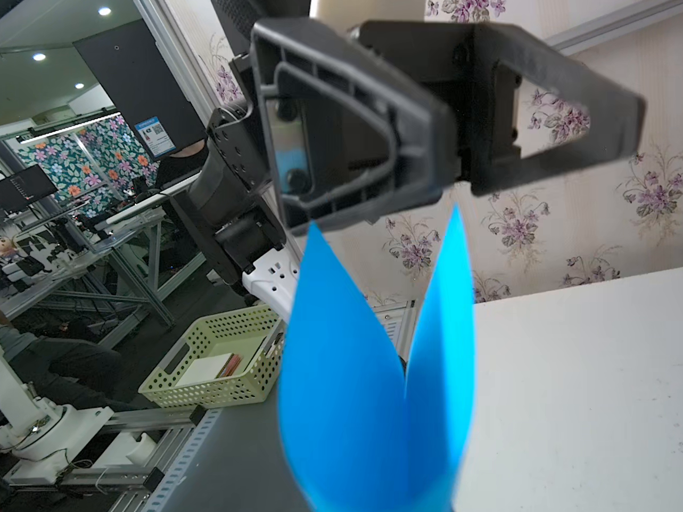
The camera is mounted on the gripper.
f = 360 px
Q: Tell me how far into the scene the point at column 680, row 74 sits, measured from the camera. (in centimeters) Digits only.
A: 44.5
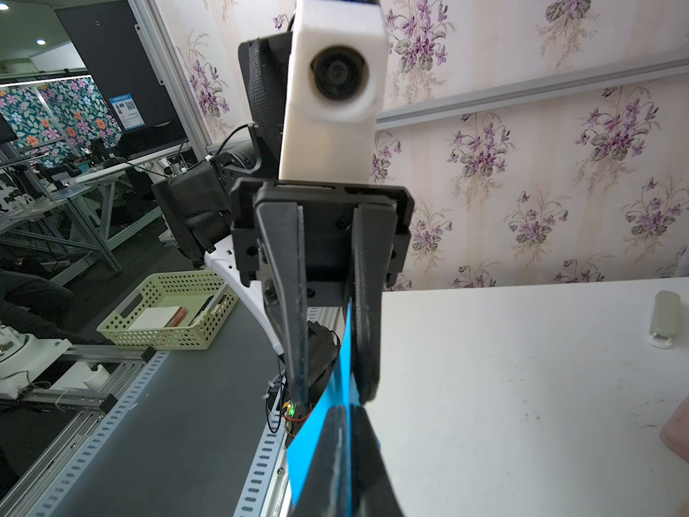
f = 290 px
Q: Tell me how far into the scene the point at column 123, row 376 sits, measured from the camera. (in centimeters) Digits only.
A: 68.1
